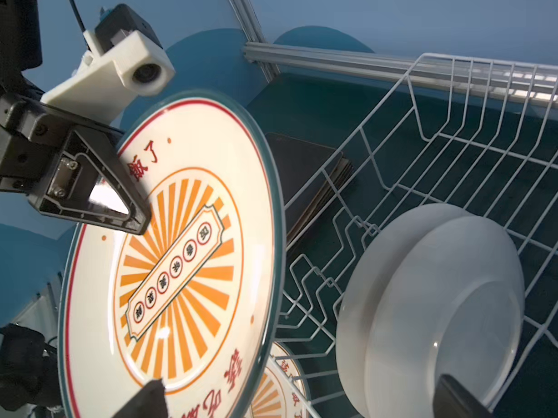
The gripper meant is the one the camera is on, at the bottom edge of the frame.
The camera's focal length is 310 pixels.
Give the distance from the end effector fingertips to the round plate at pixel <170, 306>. About 10.8 centimeters.
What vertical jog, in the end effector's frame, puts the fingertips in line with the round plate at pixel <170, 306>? Down by 3.1 centimeters.
